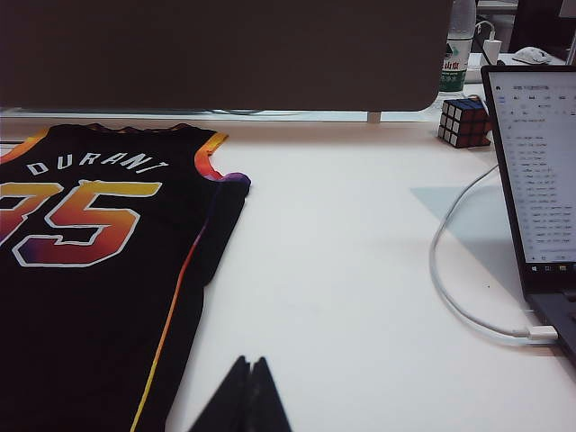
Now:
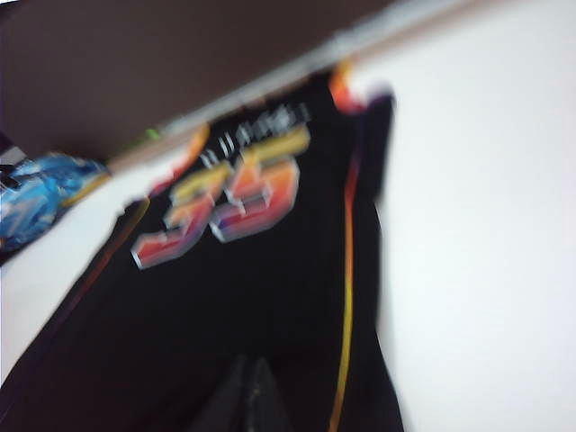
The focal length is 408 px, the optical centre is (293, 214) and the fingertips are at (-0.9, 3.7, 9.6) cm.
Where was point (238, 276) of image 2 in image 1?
[30, 310]
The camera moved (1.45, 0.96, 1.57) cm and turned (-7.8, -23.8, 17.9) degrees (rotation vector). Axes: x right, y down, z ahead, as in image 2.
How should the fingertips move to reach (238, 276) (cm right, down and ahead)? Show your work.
Match in image 1: (30, 310)
Lens distortion: small, but there's too little parallax to triangulate reliably
Depth ~ 34.7 cm
Right of the camera = (x - centre x) * depth / focal length = (238 - 293) * 34.7 / 408 = -4.7 cm
Down from the camera = (y - centre y) * depth / focal length = (276 - 214) * 34.7 / 408 = 5.3 cm
Offset = (right, down, depth) - fingertips = (-4.7, 5.3, 34.7) - (-0.9, 3.7, 9.6) = (-3.8, 1.6, 25.1) cm
Is that point where the fingertips would close? no
